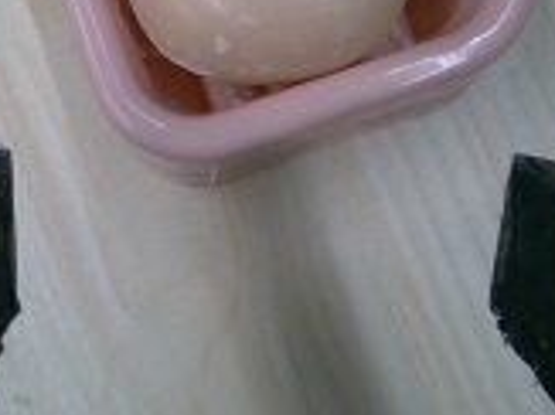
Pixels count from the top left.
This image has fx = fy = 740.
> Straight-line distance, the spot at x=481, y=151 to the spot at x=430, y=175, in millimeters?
About 12 millimeters.
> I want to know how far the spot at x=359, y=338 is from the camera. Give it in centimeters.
About 16.4 centimeters.
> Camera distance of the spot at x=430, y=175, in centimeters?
About 16.7 centimeters.
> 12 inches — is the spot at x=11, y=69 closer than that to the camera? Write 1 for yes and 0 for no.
1
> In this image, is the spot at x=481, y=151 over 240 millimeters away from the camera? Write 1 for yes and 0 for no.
0
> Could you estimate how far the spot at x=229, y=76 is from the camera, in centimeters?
About 13.0 centimeters.
